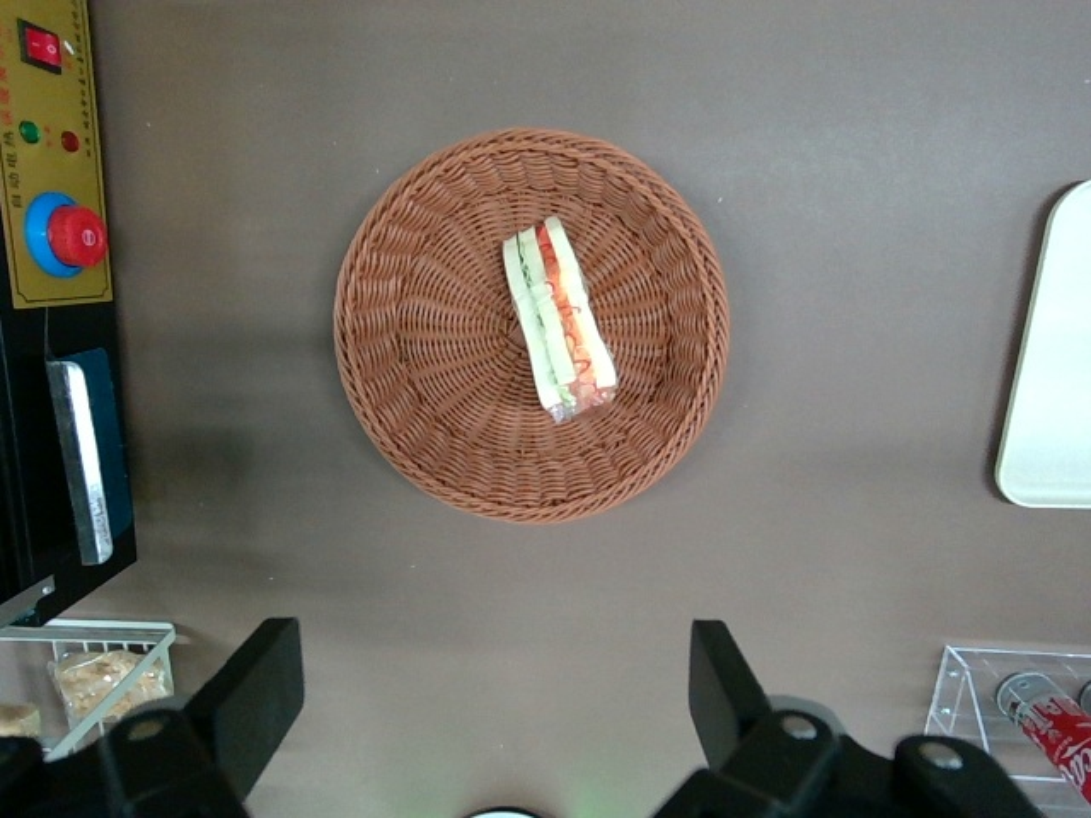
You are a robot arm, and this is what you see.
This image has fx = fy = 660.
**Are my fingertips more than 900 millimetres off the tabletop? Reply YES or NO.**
NO

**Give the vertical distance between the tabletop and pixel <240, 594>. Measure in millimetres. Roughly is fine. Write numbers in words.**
zero millimetres

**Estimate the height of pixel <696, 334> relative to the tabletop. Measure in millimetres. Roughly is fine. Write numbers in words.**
forty millimetres

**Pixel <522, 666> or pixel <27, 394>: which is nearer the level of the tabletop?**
pixel <522, 666>

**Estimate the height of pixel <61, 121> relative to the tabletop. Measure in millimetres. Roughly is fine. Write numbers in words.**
fifty-three millimetres

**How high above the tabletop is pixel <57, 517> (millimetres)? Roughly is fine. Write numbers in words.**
one hundred twelve millimetres

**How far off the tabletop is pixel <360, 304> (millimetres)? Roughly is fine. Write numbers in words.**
thirty-eight millimetres

